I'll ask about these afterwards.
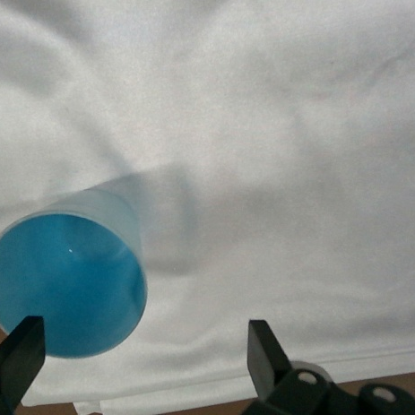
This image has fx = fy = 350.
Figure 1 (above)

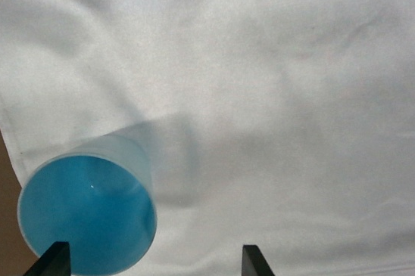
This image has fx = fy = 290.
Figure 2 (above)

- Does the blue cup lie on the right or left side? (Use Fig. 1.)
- Left.
